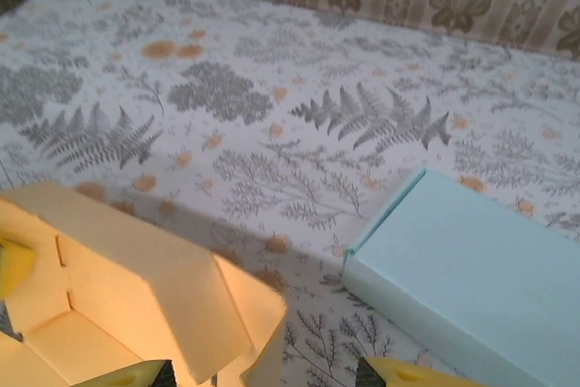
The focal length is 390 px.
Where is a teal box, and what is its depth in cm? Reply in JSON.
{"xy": [476, 279], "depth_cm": 24.0}
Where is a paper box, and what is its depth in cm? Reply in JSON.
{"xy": [116, 295], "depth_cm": 24.4}
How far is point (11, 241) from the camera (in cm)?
23.9
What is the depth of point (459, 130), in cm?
37.5
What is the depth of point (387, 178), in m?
0.35
